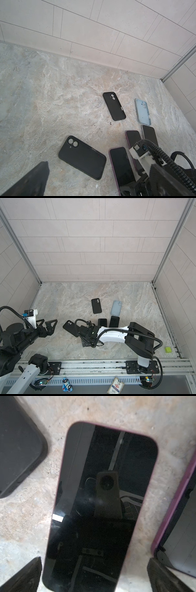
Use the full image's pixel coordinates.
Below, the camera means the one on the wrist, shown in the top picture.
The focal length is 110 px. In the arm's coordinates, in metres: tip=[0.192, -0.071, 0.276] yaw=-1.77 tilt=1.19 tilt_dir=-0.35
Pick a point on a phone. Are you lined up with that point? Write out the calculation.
Phone: at (119, 163)
Where the gripper would land, going straight down: (60, 191)
Error right in the picture ≈ 0.181 m
Error up in the picture ≈ 0.076 m
Picture right, in the arm's axes = (cos(yaw), sin(yaw)) = (cos(-1.77), sin(-1.77)) = (-0.198, -0.980)
Picture up, in the arm's axes = (-sin(yaw), cos(yaw)) = (0.980, -0.198)
Move = error right × picture right + error up × picture up = 0.181 × (-0.198, -0.980) + 0.076 × (0.980, -0.198) = (0.039, -0.192) m
Goal = tip + move = (0.192, -0.071) + (0.039, -0.192) = (0.231, -0.263) m
Distance to move = √(0.039² + (-0.192)²) = 0.196 m
Lined up (within 0.02 m)? 0.196 ≥ 0.02, so no
